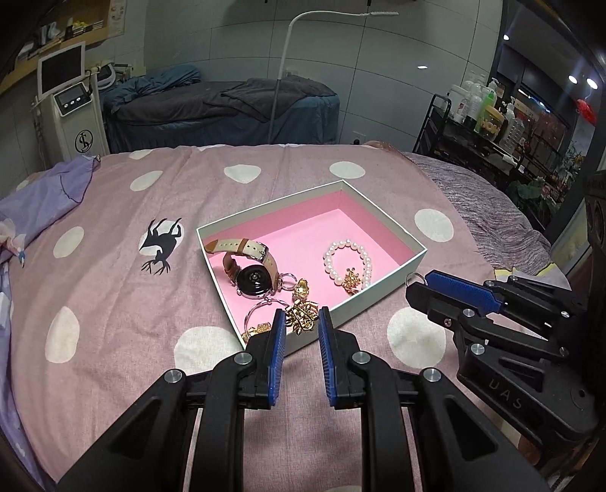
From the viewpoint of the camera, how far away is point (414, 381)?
0.223ft

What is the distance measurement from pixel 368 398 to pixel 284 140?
0.97 m

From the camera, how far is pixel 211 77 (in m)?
1.32

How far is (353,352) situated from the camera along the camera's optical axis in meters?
0.08

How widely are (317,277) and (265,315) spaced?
7.0 centimetres

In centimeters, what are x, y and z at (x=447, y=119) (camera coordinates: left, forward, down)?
(-48.0, 56.4, -45.0)

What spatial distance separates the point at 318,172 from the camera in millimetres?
402

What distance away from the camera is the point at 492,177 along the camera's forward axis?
60.9cm

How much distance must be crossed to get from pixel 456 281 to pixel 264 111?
2.803 ft

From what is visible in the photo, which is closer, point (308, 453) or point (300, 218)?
point (308, 453)

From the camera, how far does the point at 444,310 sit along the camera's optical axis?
108 mm

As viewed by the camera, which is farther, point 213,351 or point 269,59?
point 269,59

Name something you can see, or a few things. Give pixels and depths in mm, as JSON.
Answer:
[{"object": "gold ornament", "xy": [303, 322], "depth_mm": 123}]

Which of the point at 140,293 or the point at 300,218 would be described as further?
the point at 300,218

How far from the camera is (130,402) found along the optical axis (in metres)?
0.13

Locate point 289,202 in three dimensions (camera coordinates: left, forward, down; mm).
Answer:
(17, 275, -64)

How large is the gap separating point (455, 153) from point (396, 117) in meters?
0.63

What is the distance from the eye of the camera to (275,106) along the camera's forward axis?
727mm
